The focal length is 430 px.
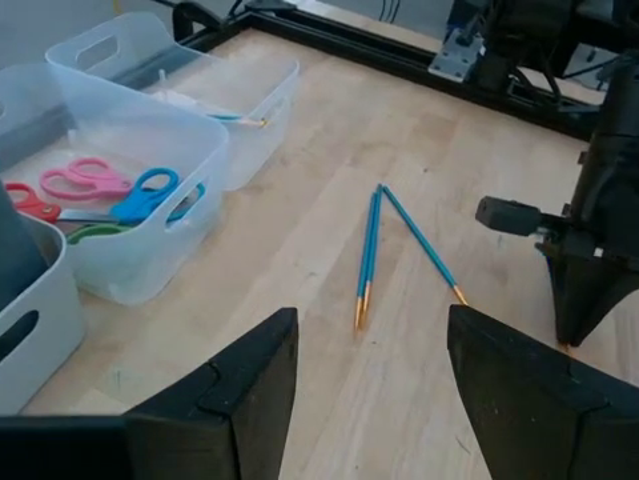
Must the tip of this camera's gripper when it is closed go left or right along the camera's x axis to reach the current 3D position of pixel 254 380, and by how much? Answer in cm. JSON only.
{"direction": "left", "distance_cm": 2.3}

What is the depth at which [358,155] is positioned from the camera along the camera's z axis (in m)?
0.47

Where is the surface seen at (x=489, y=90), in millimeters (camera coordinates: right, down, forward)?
(233, -205, 585)

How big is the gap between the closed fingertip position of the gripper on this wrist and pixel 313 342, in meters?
0.21

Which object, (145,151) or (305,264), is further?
(145,151)

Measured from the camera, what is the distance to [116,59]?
44.5 centimetres

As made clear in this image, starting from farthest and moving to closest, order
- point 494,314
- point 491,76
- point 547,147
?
point 491,76
point 547,147
point 494,314

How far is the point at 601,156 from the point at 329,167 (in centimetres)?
24.3

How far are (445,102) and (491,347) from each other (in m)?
0.56

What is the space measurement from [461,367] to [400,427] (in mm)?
203

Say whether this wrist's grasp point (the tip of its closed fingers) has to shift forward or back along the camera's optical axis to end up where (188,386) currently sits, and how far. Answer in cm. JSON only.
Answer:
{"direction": "back", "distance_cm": 4.3}

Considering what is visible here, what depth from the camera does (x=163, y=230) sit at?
0.29 meters

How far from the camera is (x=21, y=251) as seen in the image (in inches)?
8.66

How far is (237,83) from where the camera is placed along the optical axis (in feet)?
1.76

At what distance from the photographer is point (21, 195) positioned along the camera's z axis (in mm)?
358

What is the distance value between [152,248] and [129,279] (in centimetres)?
2.7

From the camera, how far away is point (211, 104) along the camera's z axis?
500 mm

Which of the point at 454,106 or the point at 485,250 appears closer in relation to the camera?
the point at 485,250

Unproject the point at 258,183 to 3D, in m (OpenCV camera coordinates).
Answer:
(-0.058, -0.055, 0.420)

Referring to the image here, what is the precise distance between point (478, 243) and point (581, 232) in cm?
10.4

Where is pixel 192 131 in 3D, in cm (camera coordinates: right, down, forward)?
(-10.4, -8.9, 35.5)

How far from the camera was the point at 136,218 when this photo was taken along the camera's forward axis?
1.145 feet

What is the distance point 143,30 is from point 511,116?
464 millimetres

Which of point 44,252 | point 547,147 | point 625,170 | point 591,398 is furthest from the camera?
point 547,147

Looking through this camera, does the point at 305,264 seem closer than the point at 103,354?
No

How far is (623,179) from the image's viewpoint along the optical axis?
0.28m

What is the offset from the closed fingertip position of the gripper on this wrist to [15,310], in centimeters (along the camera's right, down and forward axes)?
(-16.3, 1.4, 10.5)
